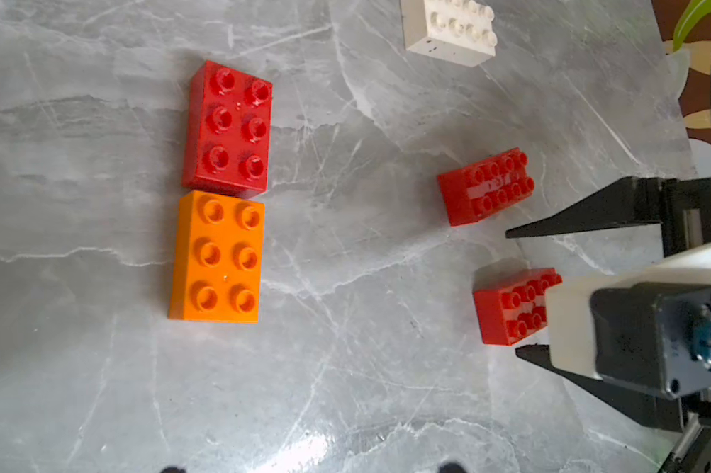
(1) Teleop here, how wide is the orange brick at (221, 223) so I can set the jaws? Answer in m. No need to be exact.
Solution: ~0.03 m.
